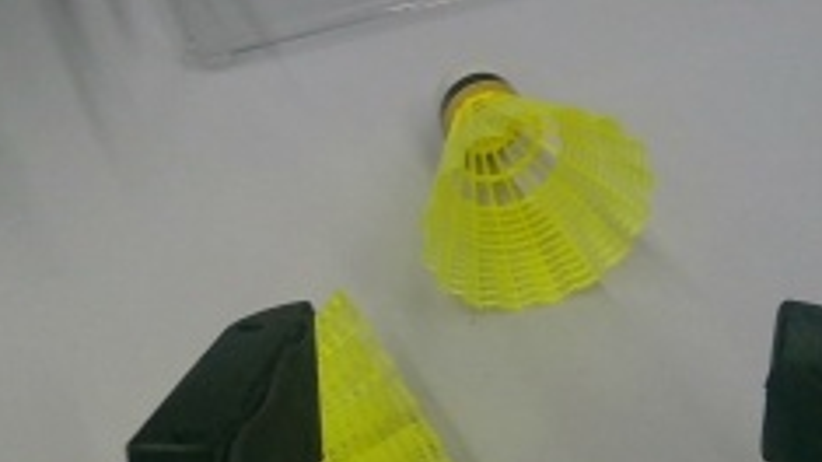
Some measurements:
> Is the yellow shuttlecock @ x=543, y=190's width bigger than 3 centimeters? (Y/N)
Y
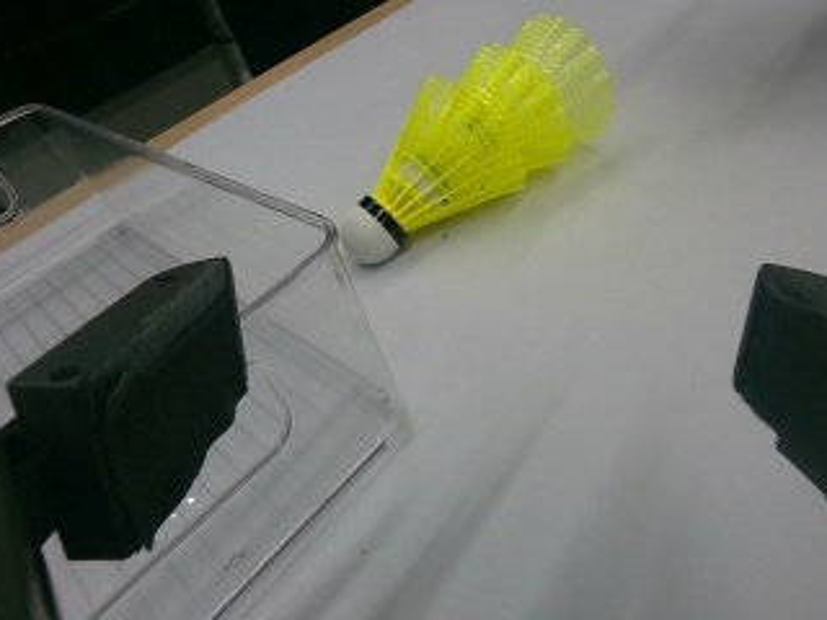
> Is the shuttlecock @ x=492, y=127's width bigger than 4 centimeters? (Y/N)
Y
